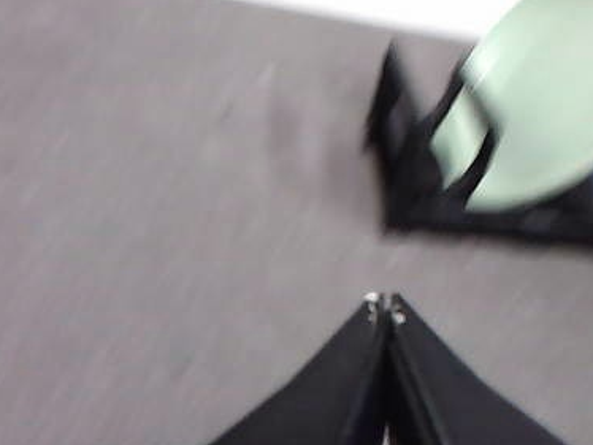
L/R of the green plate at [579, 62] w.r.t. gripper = right
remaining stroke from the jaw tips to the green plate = 14.6 inches
